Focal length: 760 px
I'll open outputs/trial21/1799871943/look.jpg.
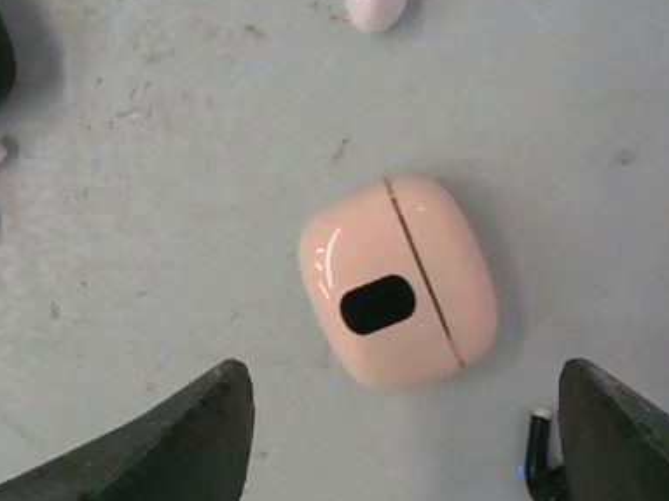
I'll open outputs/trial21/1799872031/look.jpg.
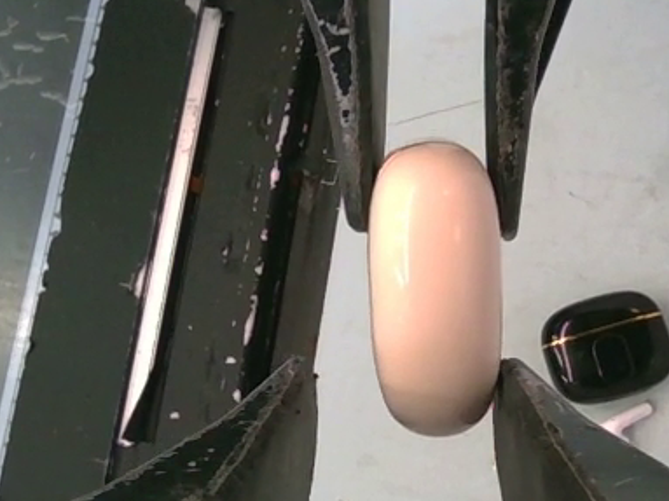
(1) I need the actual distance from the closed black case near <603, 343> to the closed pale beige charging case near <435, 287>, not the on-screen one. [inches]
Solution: The distance is about 8.3 inches.
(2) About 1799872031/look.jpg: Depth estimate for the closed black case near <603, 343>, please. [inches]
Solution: Around 12.5 inches.
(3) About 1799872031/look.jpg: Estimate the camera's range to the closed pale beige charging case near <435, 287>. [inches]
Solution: Roughly 4.8 inches.
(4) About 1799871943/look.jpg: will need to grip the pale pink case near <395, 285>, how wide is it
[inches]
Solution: I'd put it at 1.7 inches.
